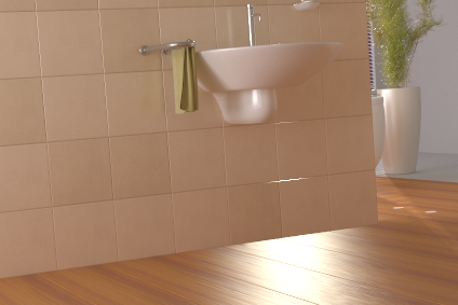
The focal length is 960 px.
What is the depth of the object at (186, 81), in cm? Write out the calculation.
Opposite edges: (188, 41), (193, 111)
Real size ≈ 29.4 cm
Apparent size = sqrt((193 - 188)^2 + (111 - 41)^2) = 70 px
Depth = focal length * real size / apparent size = 960 * 29.4 / 70 = 403.2 cm
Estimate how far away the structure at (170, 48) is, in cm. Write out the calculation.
Opposite edges: (139, 51), (195, 44)
Real size ≈ 23.2 cm
Apparent size = sqrt((195 - 139)^2 + (51 - 44)^2) = 56 px
Depth = focal length * real size / apparent size = 960 * 23.2 / 56 = 397.7 cm
